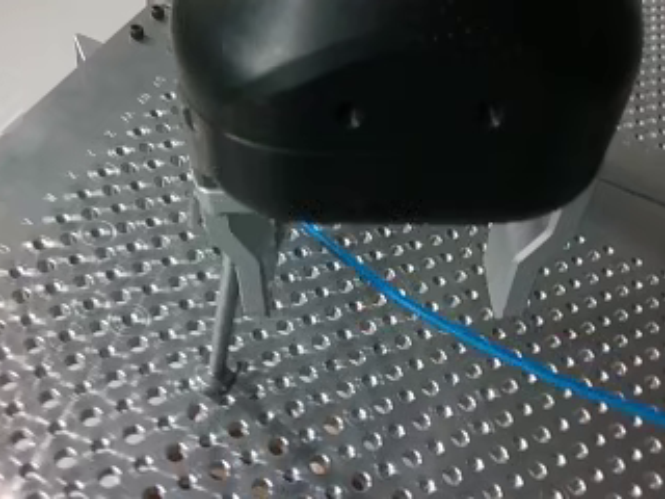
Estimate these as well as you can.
Q: Guess how far the post seen at (225,335) is from the lens. Use a full sentence.
A: The distance from the camera to the post seen at (225,335) is 0.266 meters.
Q: Tell me which of the spot at pixel (163,281) and the spot at pixel (231,265) is more distant from the lens. Use a full sentence.
A: Given the spot at pixel (163,281) and the spot at pixel (231,265), the farther one from the lens is the spot at pixel (163,281).
Q: What's the camera's distance to the spot at pixel (283,431)? Use a full sentence.
A: Seen from the camera, the spot at pixel (283,431) lies at a depth of 0.289 meters.
Q: What's the distance from my viewpoint to the spot at pixel (134,138)? Use a full sentence.
A: The spot at pixel (134,138) has a depth from the camera of 0.383 meters.
Q: What's the z-distance of the spot at pixel (626,448) from the camera? Use a full sentence.
A: The distance between the lens and the spot at pixel (626,448) is 0.322 meters.
